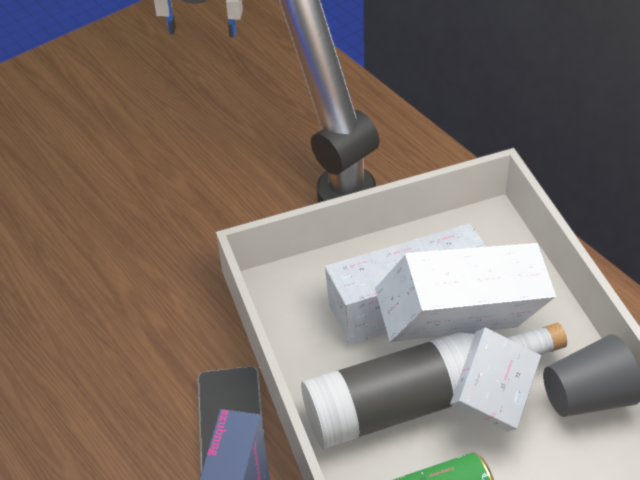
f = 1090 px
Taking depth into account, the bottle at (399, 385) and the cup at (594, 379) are 0.7 feet apart.
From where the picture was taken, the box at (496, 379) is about 3.8 feet away.
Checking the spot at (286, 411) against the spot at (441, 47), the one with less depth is the spot at (286, 411).
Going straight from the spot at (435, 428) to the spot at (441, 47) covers 3.2 feet.
